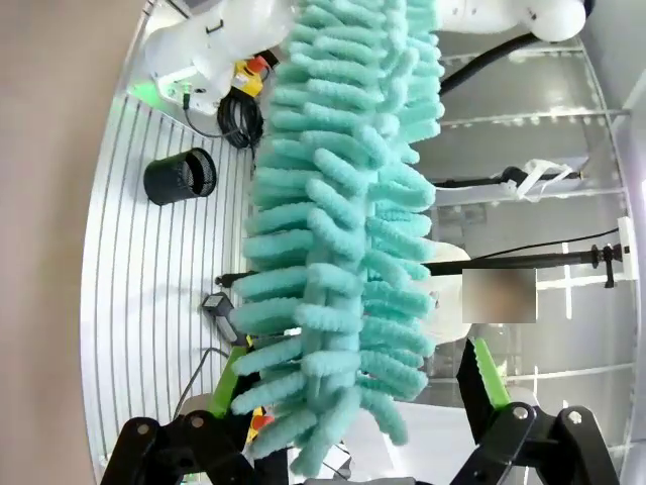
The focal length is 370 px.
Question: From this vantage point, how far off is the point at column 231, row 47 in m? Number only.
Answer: 0.514

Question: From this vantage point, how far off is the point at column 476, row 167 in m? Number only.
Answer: 2.260

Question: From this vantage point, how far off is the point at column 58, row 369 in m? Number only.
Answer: 0.270

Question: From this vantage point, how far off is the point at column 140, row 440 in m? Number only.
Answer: 0.084

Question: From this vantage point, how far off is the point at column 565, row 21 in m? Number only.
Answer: 0.356

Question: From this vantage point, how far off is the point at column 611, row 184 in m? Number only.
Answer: 1.899

